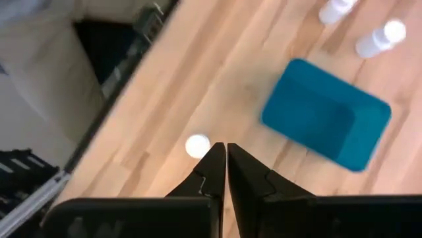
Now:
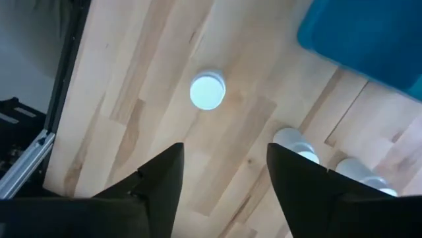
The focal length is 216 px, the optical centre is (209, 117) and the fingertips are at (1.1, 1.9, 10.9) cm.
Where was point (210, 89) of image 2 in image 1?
[200, 143]
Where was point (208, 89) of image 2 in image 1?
[199, 143]
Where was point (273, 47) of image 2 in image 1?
[244, 124]
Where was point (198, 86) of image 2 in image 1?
[193, 141]
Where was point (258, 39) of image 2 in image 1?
[233, 117]
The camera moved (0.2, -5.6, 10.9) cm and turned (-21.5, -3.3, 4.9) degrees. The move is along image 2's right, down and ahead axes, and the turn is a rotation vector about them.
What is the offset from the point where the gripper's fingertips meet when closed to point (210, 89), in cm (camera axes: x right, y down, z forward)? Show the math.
In image 1: (200, 143)
Lens distortion: small
With the camera's turn undone = (200, 143) rotated by (21.5, 3.3, -4.9) degrees = (211, 61)
Parallax in y = 61 - 89 = -28 px
Pixels from centre = 61 - 117 = -56 px
Depth = (focal length * move down - pixels from centre * move ahead) / parallax = (216 * (-5.6) - (-56) * 10.9) / (-28) = (-1209.6 - (-610.4)) / (-28) = -599.2 / (-28) = 21.4 cm
Right of the camera = (x - centre x) * depth / focal length = (210 - 209) * 21.4 / 216 = 0.1 cm
Down from the camera = (y - centre y) * depth / focal length = (89 - 117) * 21.4 / 216 = -2.8 cm
From the fingertips = (right, down, depth) - fingertips = (0.1, -2.8, 21.4) - (1.1, 1.9, 10.9) = (-1.0, -4.7, 10.5) cm
Would the fingertips close on that exact spot? no
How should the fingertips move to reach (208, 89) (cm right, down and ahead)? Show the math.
In image 1: (199, 143)
Lens distortion: small
With the camera's turn undone = (199, 143) rotated by (21.5, 3.3, -4.9) degrees = (210, 61)
Parallax in y = 61 - 89 = -28 px
Pixels from centre = 61 - 117 = -56 px
Depth = (focal length * move down - pixels from centre * move ahead) / parallax = (216 * (-5.6) - (-56) * 10.9) / (-28) = (-1209.6 - (-610.4)) / (-28) = -599.2 / (-28) = 21.4 cm
Right of the camera = (x - centre x) * depth / focal length = (208 - 209) * 21.4 / 216 = -0.1 cm
Down from the camera = (y - centre y) * depth / focal length = (89 - 117) * 21.4 / 216 = -2.8 cm
From the fingertips = (right, down, depth) - fingertips = (-0.1, -2.8, 21.4) - (1.1, 1.9, 10.9) = (-1.2, -4.7, 10.5) cm
Would the fingertips close on that exact spot? no
